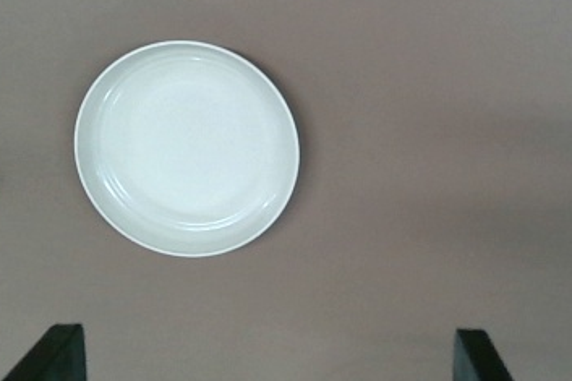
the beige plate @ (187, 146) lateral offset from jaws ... 10.4 centimetres to the left
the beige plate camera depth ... 57.5 centimetres
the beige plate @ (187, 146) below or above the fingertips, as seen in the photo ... above
